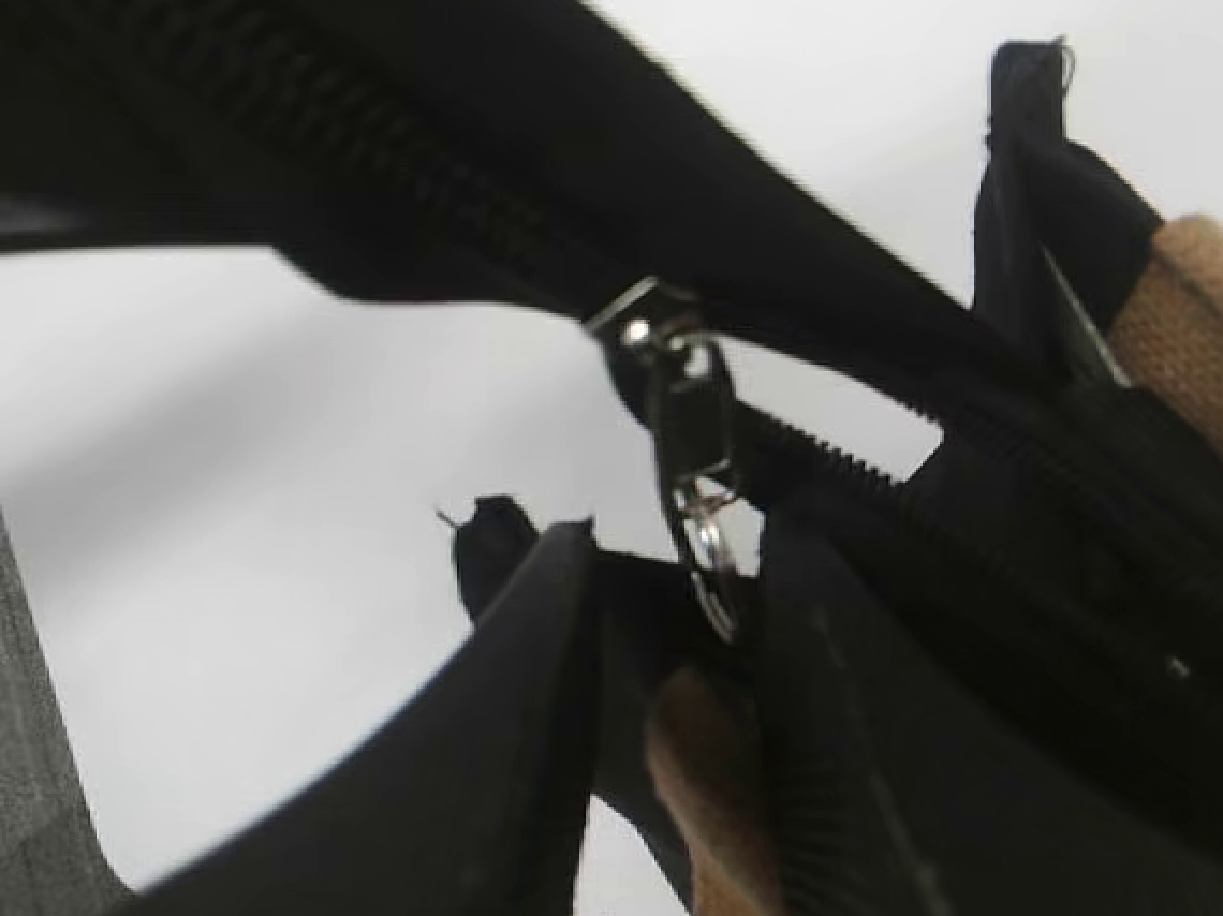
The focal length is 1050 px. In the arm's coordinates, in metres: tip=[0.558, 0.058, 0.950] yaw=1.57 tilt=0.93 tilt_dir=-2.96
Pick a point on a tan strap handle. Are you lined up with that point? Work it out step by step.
Tan strap handle: pixel (1221, 331)
Going straight down, the gripper lands at: (827, 792)
Offset right in the image ≈ 0.069 m
Offset up in the image ≈ 0.035 m
Image right, in the arm's axes = (cos(yaw), sin(yaw)) = (cos(1.57), sin(1.57)) = (0.001, 1.000)
Image up, in the arm's axes = (-sin(yaw), cos(yaw)) = (-1.000, 0.001)
Move = offset right * image right + offset up * image up = 0.069 * (0.001, 1.000) + 0.035 * (-1.000, 0.001) = (-0.035, 0.069) m
New position = tip + move = (0.558, 0.058) + (-0.035, 0.069) = (0.523, 0.127) m
Distance to move = sqrt((-0.035)^2 + 0.069^2) = 0.077 m
Lined up (within 0.02 m)? 0.077 >= 0.02, so no
